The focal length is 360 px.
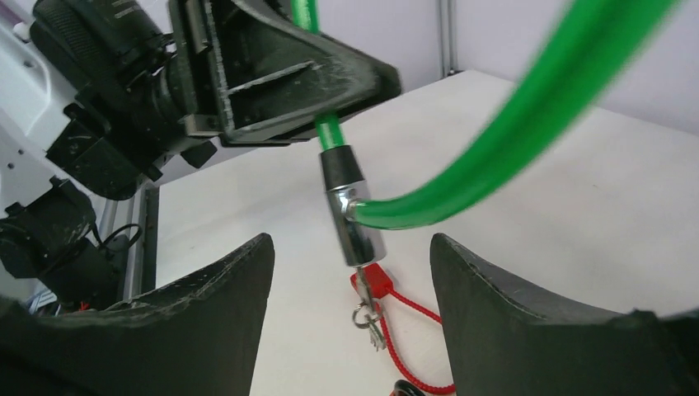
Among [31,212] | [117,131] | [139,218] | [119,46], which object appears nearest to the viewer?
[119,46]

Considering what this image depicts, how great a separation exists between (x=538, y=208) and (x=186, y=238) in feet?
1.522

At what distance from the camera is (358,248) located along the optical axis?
0.538ft

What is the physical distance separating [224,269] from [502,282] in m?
0.076

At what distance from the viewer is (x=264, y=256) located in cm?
13.3

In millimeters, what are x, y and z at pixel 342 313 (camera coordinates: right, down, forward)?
(-10, 113, 349)

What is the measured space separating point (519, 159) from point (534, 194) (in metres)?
0.417

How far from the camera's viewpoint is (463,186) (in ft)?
0.250

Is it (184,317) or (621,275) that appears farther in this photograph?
(621,275)

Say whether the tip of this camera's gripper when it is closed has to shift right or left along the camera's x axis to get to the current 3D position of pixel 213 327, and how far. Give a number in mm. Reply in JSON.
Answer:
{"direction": "left", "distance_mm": 33}

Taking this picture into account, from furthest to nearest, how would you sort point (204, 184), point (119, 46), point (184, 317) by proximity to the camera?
point (204, 184)
point (119, 46)
point (184, 317)

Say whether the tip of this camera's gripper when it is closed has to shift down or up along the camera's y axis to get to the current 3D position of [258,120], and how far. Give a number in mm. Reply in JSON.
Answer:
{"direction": "up", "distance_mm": 58}

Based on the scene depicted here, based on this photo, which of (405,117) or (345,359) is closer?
(345,359)

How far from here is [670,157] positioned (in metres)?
0.436

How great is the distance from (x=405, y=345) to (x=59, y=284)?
0.387 m

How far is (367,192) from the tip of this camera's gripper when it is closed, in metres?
0.029

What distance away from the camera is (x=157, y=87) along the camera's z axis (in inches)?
8.97

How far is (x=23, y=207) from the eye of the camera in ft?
1.115

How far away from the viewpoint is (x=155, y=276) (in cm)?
45.5

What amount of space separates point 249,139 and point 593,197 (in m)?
0.401

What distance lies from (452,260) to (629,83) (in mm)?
586

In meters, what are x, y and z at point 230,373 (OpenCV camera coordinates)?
(-0.034, 0.049, 0.098)

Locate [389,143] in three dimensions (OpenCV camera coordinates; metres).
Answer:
(0.063, -0.095, 0.608)

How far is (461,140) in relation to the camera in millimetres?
567

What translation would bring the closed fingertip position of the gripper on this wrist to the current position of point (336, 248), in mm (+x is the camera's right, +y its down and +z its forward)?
(-18, 42, 275)

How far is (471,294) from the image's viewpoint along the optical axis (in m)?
0.096
